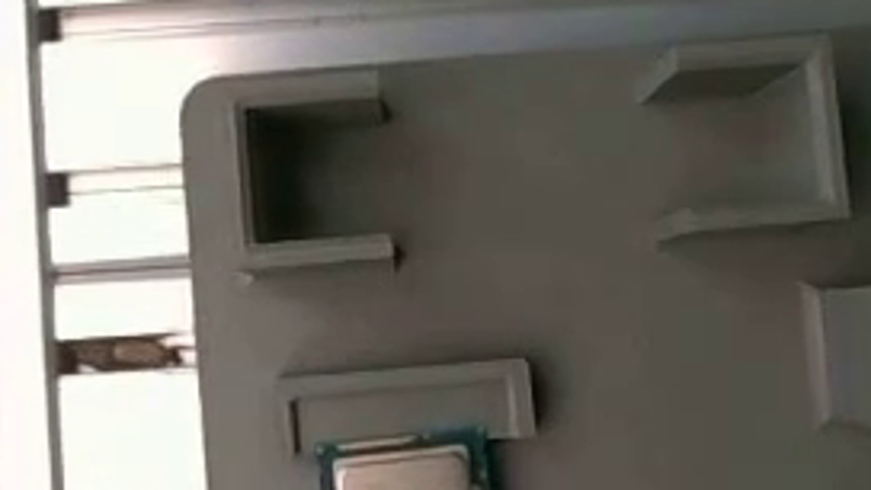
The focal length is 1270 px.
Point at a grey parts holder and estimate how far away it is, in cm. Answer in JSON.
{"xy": [766, 88], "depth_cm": 28.9}
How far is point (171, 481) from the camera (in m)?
0.300
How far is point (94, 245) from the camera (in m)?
0.303
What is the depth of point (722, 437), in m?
0.294
